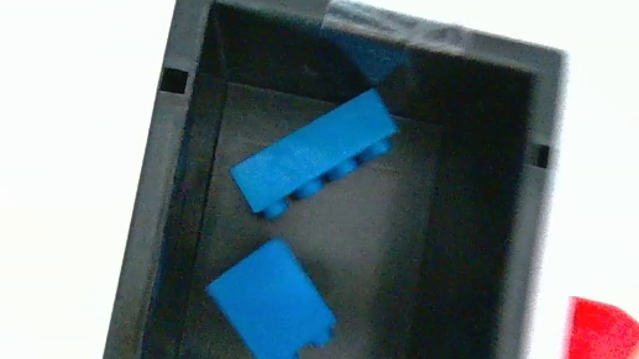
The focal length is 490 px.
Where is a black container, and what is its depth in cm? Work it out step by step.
Position in the image: (148, 244)
Edge pixels: (130, 229), (530, 305)
Size in the image = √((530 - 130)² + (305 - 229)²) = 407 px
Real size ≈ 11.8 cm
Depth = focal length · real size / size in the image = 490 · 11.8 / 407 = 14.2 cm
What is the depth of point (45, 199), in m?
0.202
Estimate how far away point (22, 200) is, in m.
0.201
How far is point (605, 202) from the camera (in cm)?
23.6
